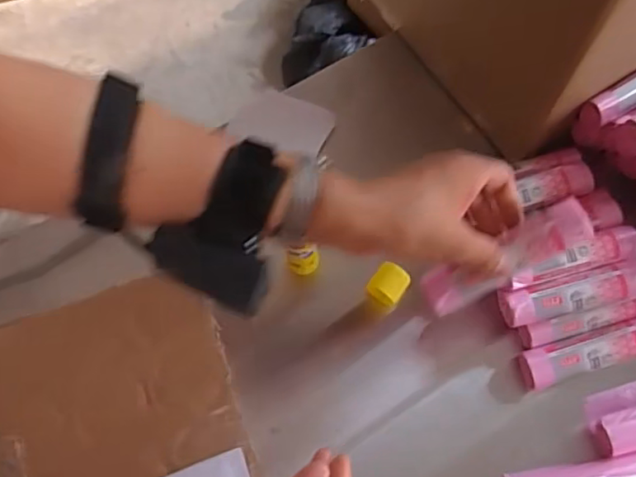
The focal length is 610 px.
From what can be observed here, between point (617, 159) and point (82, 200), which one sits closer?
point (82, 200)

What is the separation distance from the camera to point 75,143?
329 mm

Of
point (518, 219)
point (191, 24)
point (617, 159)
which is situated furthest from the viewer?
point (191, 24)

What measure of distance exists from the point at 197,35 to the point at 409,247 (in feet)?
3.42

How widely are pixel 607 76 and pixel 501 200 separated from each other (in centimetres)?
18.3

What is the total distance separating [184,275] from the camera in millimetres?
353

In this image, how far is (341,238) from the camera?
14.63 inches

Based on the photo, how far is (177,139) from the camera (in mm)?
334

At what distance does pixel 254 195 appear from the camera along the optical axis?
349 mm

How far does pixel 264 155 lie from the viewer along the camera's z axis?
35.4cm

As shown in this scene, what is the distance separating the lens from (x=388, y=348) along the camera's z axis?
0.72 metres

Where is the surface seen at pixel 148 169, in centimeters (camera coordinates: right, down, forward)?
(-9.1, -3.7, 33.1)

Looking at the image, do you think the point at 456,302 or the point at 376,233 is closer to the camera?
the point at 376,233

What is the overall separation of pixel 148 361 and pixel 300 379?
24.5cm

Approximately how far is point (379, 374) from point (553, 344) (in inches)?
9.43

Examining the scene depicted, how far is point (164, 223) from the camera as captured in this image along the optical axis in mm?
356

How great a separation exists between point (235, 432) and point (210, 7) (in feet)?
3.28

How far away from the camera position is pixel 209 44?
1.26 metres

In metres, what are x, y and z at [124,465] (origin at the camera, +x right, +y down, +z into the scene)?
(-0.159, 0.186, 0.505)

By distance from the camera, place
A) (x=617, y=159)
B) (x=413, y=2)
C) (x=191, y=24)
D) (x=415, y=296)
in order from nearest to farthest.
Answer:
(x=617, y=159), (x=413, y=2), (x=415, y=296), (x=191, y=24)

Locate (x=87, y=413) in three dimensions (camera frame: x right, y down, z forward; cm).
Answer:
(-19.6, 14.9, 52.1)

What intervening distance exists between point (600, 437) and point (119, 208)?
16.76 inches

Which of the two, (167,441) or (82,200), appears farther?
(167,441)
